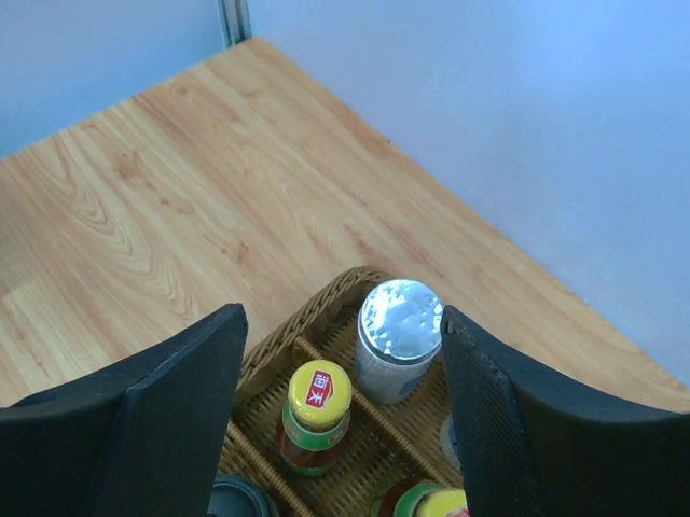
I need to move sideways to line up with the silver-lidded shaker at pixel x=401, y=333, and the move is 35mm right.
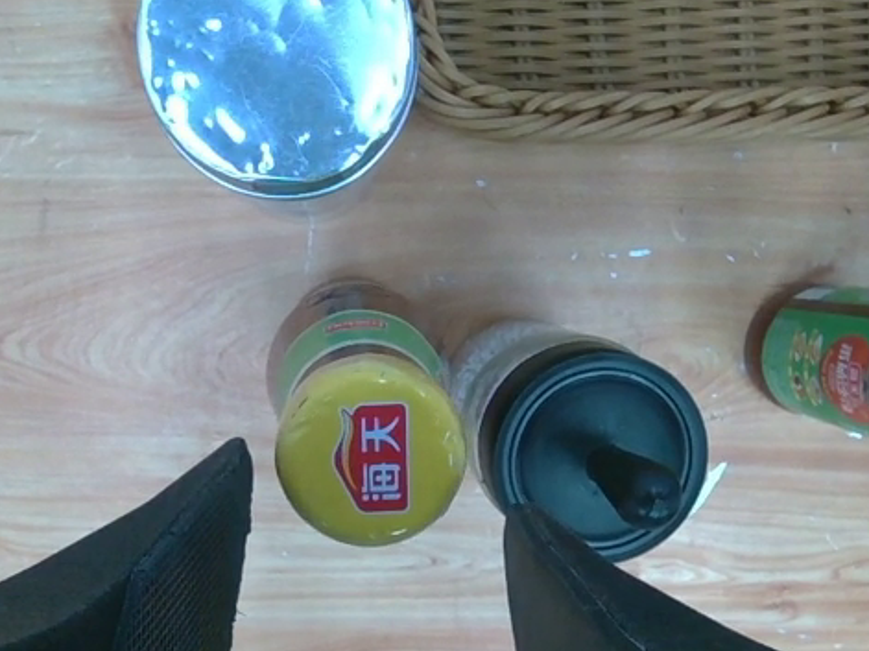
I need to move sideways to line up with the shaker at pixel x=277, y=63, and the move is 21mm left.
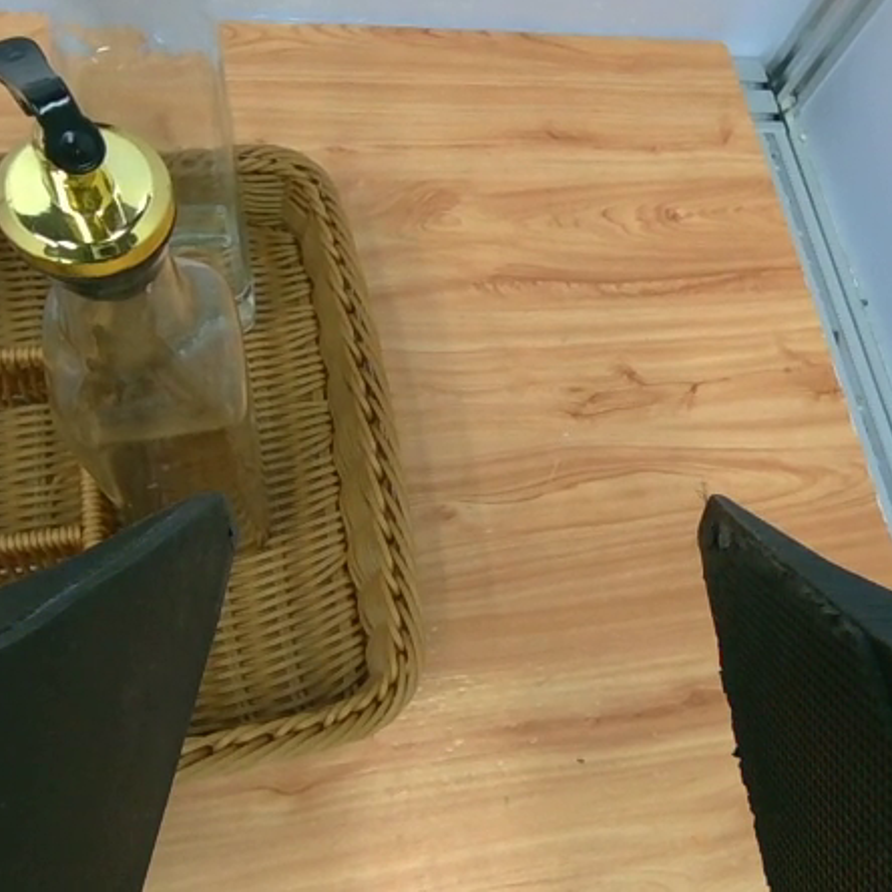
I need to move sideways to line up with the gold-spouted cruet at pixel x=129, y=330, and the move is 82mm left.
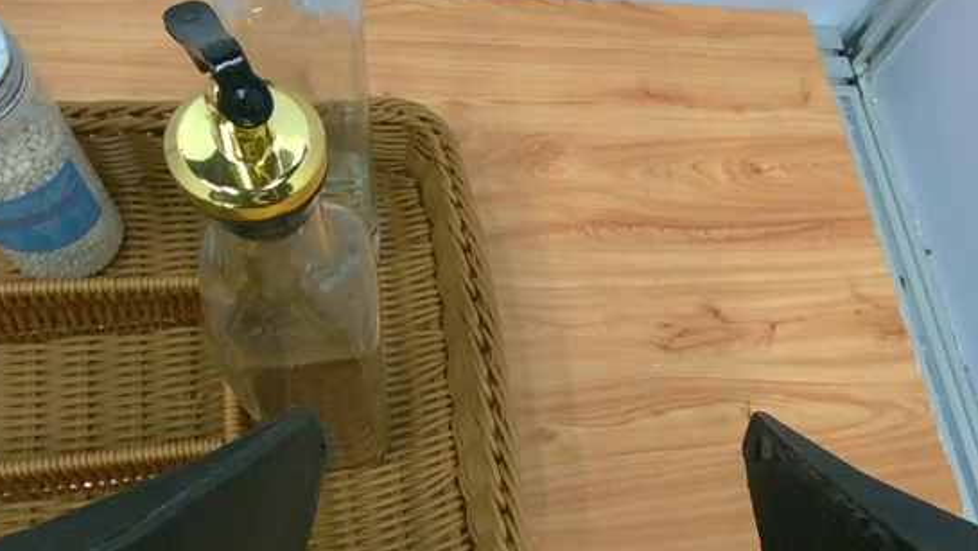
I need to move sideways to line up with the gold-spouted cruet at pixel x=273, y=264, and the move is 68mm left.
